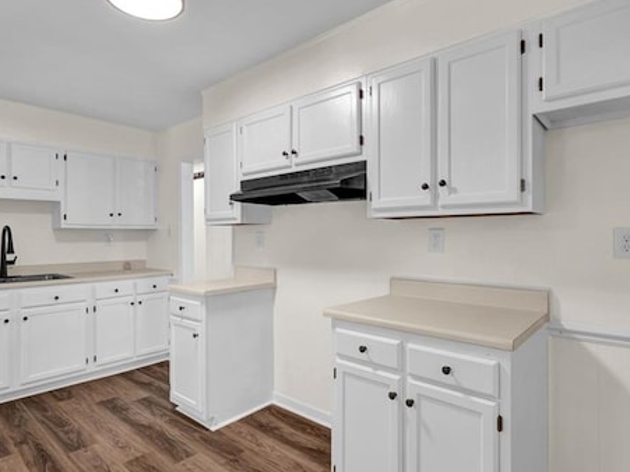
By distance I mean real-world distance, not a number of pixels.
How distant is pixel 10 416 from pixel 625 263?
3.87m

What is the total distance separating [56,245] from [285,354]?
2.69m

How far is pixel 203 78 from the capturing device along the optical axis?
310 centimetres

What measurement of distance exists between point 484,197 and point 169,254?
3.51 m

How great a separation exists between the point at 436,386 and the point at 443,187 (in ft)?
2.83

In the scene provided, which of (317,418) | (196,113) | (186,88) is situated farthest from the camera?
(196,113)

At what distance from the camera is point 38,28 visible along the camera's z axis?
2350mm

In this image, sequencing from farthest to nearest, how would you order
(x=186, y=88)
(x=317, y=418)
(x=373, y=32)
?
(x=186, y=88), (x=317, y=418), (x=373, y=32)

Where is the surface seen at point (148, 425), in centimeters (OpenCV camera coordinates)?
(-113, 129, 268)

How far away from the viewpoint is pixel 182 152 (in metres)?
4.20

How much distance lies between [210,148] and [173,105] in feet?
3.12

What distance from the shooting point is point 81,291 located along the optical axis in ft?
11.4

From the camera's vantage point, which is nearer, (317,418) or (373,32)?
(373,32)

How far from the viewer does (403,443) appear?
1.60 metres

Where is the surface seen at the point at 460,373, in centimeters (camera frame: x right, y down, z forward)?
(53, 50, 144)

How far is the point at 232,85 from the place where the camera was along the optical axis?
3065 mm

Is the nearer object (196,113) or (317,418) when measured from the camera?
(317,418)

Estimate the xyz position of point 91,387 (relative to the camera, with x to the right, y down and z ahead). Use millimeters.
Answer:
(-1930, 1307, 3389)

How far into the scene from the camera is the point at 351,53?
2.34m

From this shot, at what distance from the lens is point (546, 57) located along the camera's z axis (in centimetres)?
156

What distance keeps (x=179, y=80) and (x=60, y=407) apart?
2.68 metres

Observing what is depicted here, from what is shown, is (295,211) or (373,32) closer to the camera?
(373,32)

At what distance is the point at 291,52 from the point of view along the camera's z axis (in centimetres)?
265
